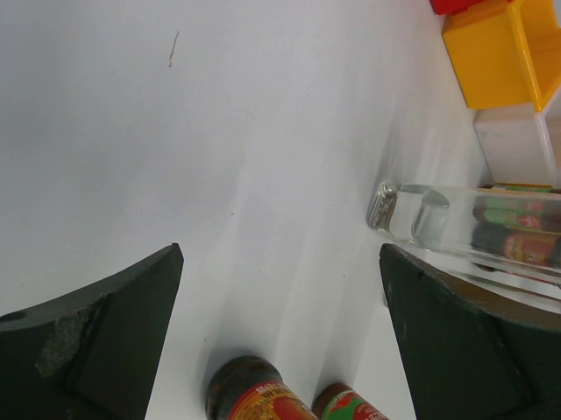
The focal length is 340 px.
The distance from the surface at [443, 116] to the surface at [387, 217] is 15.3cm.
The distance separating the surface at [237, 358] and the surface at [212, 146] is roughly 17.5cm.
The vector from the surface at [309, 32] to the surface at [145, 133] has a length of 16.1cm.
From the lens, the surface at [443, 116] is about 39.8cm away.
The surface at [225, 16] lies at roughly 24.4cm from the camera.
